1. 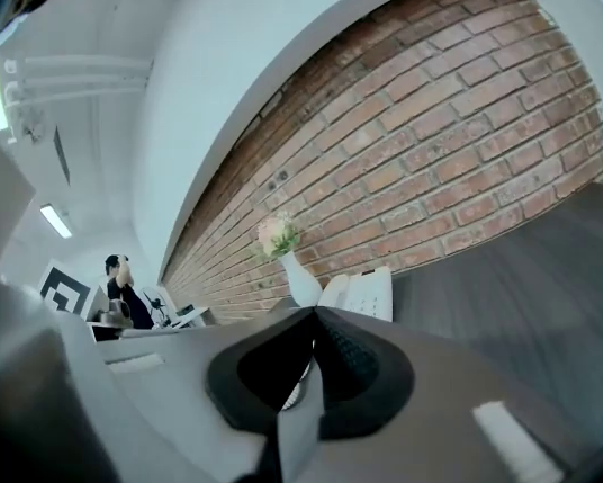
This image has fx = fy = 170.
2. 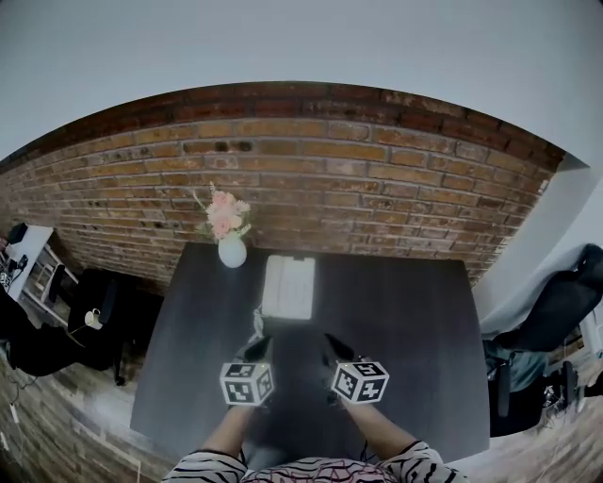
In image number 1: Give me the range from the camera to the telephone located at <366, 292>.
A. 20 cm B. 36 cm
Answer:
B
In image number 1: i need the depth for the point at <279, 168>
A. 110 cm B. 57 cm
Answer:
B
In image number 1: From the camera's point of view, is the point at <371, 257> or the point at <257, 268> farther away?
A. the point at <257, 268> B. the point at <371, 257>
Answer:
A
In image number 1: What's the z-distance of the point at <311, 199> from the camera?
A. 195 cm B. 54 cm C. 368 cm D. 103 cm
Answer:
B
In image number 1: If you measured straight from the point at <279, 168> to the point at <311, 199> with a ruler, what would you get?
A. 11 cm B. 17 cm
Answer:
B
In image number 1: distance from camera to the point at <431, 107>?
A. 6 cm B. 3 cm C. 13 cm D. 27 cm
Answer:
D
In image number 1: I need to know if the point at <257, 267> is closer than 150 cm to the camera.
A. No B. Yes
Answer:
B
